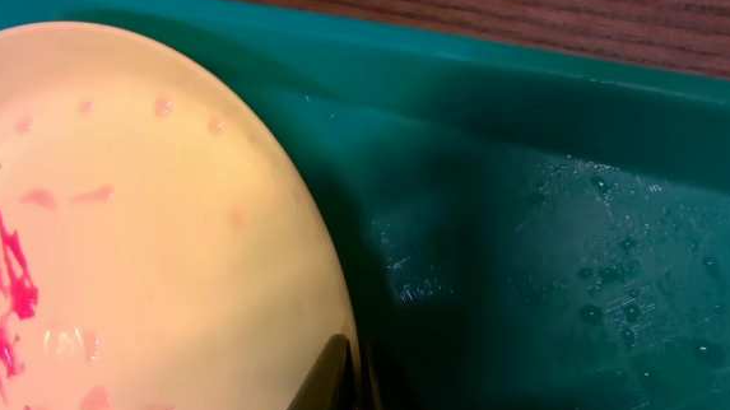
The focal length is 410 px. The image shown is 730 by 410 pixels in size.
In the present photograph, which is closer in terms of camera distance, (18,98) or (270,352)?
(270,352)

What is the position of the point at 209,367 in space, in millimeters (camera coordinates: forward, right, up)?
(109, -42, -43)

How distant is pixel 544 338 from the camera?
0.313ft

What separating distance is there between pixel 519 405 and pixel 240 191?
87mm

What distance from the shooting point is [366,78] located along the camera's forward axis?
0.10m

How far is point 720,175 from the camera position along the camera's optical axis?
87 mm

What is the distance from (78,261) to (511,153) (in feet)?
0.41

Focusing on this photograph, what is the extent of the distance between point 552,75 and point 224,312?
0.319 ft

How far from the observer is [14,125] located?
128 millimetres

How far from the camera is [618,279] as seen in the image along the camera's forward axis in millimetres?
92

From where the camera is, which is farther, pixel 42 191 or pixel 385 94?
pixel 42 191

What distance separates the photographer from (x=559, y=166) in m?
0.10

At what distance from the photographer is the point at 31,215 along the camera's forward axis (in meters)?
0.12

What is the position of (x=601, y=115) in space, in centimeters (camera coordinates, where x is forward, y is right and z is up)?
(8.8, 5.0, 1.9)

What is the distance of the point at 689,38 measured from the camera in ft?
0.30

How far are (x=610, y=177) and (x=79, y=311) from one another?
0.15 metres

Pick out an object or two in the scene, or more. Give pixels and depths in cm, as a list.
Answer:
- tray floor [563, 273]: 9.5 cm
- plate [143, 260]: 11.6 cm
